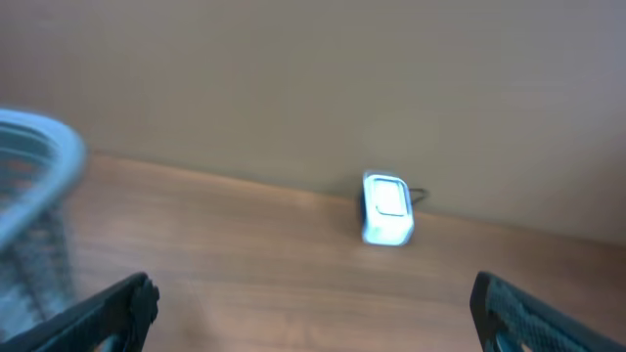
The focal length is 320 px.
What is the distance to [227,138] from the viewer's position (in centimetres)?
63.6

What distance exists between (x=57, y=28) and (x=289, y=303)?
567mm

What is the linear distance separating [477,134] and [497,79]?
0.379 feet

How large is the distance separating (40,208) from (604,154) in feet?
3.073

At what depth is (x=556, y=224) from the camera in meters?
0.818

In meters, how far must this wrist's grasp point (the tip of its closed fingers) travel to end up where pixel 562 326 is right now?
0.060

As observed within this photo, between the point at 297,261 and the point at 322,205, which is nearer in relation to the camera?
the point at 297,261

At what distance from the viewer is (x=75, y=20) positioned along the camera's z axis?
0.487 metres

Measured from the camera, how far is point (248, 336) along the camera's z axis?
0.448m

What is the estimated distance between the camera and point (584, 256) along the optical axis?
767 millimetres

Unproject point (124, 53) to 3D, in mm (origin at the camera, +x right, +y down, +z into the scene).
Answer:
(-314, -205, 522)

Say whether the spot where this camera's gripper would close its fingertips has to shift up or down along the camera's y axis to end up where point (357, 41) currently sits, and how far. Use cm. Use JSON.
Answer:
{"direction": "up", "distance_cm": 25.5}

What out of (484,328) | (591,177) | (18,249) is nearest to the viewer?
(484,328)

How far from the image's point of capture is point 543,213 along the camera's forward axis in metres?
0.790

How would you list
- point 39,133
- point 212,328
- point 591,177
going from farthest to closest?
point 591,177, point 212,328, point 39,133

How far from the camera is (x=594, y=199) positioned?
2.498 feet

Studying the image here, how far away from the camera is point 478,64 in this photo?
543mm

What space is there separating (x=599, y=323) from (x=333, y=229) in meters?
0.554

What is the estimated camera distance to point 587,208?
78.1 cm

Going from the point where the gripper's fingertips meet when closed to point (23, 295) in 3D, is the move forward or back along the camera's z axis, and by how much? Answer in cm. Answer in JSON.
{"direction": "forward", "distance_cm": 15.9}

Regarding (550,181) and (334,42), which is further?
(550,181)

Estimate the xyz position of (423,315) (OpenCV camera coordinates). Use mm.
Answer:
(187, 237, 539)

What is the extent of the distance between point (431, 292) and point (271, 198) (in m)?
0.358

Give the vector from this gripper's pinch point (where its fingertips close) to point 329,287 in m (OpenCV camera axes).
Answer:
(0.027, 0.155, 0.443)

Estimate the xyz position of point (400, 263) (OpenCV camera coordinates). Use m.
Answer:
(0.169, 0.169, 0.616)

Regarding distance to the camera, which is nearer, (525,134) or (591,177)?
(525,134)

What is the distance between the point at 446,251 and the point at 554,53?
1.355 feet
